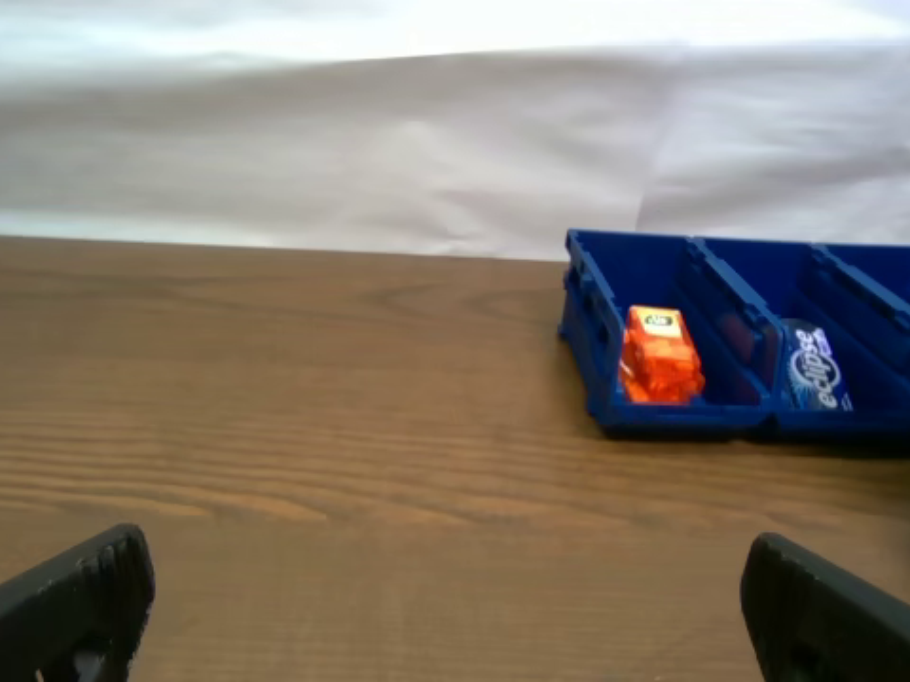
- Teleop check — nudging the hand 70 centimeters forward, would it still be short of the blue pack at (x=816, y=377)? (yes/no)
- no
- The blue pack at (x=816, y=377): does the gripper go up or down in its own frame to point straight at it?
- down
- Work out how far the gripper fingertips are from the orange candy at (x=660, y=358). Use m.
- 0.332 meters
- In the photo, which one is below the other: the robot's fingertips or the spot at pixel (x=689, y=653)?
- the spot at pixel (x=689, y=653)
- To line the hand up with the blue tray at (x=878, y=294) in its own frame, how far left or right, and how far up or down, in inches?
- right: 10.8 inches, down: 3.1 inches
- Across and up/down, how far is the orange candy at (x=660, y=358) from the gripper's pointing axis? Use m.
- right: 0.127 meters, down: 0.111 meters
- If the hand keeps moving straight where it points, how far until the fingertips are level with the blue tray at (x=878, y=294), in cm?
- 32.3 centimeters
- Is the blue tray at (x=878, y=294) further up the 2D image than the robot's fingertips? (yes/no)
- yes
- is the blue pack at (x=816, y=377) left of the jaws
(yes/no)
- no
